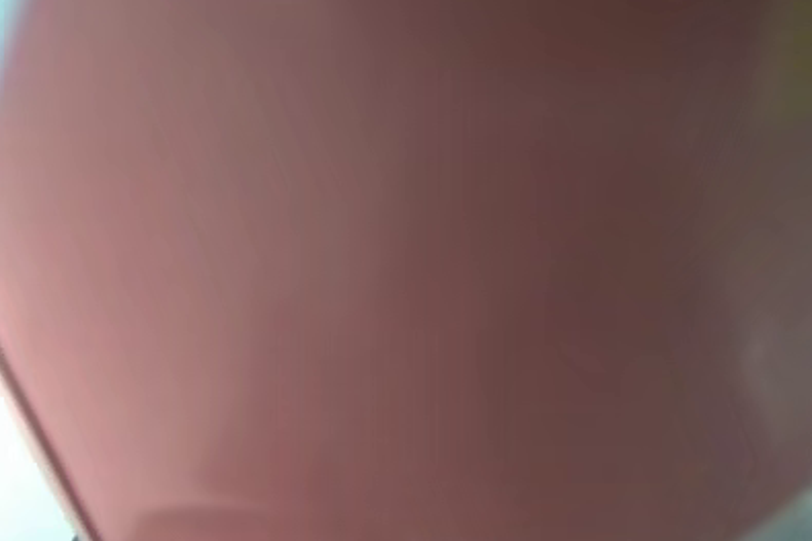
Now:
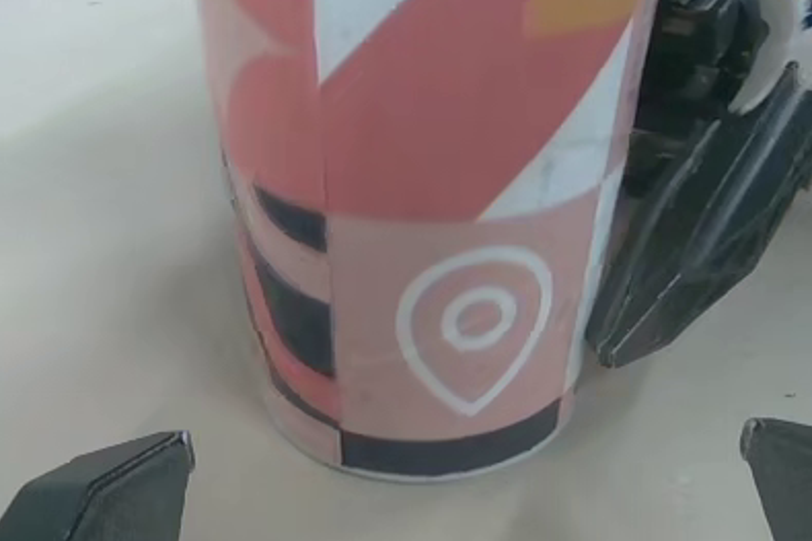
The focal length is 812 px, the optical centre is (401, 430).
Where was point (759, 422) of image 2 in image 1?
moved
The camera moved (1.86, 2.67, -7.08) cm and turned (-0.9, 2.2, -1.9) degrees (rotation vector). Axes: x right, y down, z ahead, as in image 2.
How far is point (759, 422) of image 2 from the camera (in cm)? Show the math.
Same point in image 1: it moved, so can't triangulate
Depth: about 10.0 cm
